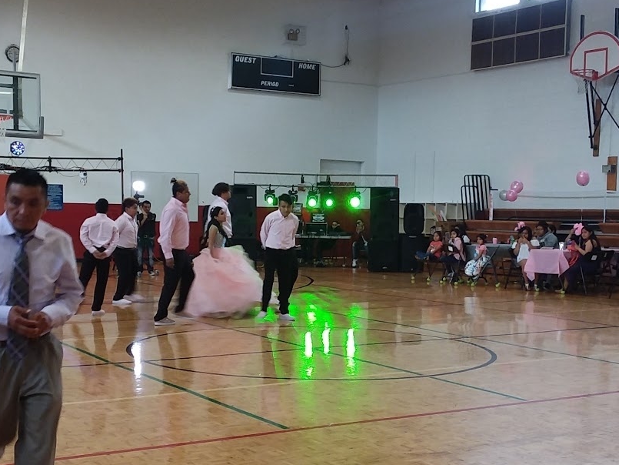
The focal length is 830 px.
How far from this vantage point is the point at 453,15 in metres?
20.8

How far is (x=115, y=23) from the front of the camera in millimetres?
19901

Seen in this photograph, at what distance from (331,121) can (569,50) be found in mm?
7079

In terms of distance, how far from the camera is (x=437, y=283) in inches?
643

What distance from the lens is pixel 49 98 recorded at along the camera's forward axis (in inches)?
750

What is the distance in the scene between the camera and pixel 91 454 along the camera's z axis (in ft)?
14.3

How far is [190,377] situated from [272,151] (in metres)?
15.9

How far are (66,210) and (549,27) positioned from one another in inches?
458

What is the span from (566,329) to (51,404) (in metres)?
7.43

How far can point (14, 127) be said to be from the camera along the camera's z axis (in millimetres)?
15468

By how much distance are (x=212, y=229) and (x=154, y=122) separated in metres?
11.0

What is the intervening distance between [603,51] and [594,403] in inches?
487

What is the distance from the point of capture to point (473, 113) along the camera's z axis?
794 inches

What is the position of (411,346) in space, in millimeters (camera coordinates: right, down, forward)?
(1008, 1126, 8091)

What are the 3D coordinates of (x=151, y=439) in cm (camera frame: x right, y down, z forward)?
(-89, 116, 463)

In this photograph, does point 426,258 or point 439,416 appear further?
point 426,258

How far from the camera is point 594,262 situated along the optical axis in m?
14.1

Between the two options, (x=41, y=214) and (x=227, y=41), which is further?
(x=227, y=41)

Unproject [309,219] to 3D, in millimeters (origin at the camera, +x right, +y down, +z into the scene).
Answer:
(2, -330, 20484)

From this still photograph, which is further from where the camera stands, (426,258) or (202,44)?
(202,44)

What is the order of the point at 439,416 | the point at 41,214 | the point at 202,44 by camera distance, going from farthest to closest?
1. the point at 202,44
2. the point at 439,416
3. the point at 41,214

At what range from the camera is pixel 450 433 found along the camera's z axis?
481cm

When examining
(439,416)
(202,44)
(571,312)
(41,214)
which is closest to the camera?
(41,214)
